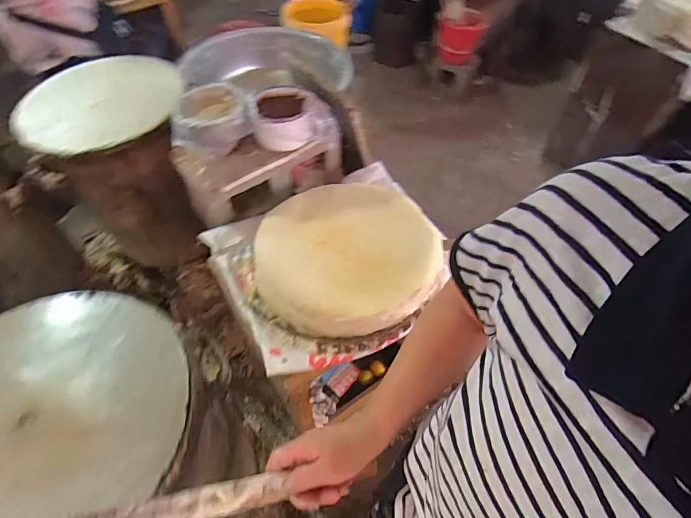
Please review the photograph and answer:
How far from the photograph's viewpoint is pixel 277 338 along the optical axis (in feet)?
2.468

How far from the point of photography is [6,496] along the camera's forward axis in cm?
43.4

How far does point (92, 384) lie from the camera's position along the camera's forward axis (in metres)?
0.515

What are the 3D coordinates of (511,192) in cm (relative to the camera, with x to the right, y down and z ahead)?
(82.3, -32.9, 197.5)

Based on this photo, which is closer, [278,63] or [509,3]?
[278,63]

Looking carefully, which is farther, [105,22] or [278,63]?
[278,63]

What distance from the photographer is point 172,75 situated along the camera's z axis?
1.018 meters

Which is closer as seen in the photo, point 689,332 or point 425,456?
point 689,332

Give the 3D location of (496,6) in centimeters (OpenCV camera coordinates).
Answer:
(79.7, -133.9, 210.4)

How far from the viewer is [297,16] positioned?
62.33 inches

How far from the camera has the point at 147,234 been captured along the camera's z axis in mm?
1145

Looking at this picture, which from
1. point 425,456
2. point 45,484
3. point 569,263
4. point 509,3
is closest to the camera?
point 569,263

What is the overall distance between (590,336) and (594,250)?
0.162 ft

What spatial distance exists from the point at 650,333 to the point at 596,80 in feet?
6.137

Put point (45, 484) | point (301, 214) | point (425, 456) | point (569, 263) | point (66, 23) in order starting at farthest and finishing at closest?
point (66, 23) > point (301, 214) > point (45, 484) > point (425, 456) > point (569, 263)

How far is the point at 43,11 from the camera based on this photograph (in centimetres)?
114.4

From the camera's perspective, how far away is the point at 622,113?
1.619 m

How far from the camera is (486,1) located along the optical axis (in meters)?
2.123

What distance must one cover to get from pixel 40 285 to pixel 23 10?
0.786 meters

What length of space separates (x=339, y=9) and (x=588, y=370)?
1677 mm

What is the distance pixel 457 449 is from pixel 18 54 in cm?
164.5

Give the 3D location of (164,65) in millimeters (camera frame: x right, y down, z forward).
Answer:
(-471, -504, 1036)

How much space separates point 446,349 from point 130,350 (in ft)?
1.386
